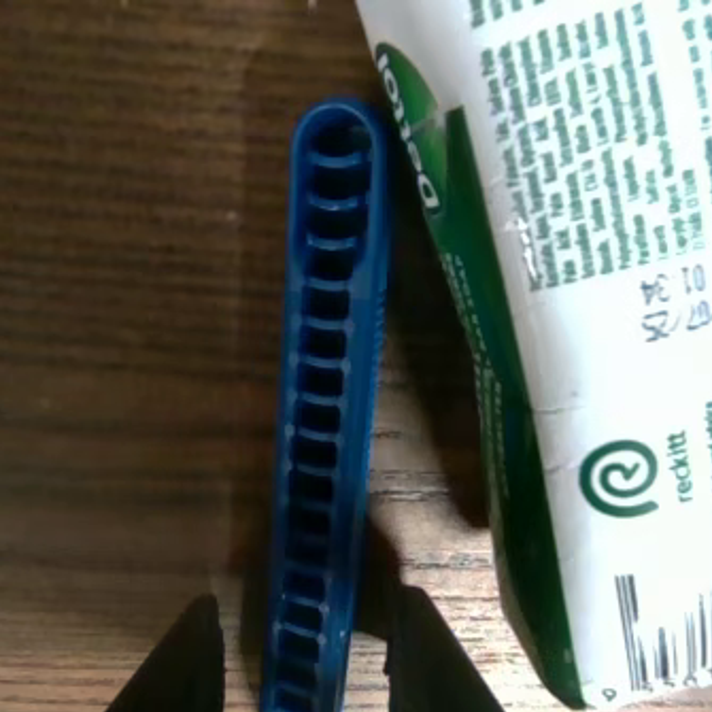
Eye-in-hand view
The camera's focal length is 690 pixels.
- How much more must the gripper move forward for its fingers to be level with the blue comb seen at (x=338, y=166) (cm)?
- 1.1 centimeters.
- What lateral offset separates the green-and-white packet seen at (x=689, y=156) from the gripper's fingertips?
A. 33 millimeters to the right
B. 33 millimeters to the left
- A.
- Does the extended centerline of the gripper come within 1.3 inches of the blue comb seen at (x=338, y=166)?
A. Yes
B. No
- B.
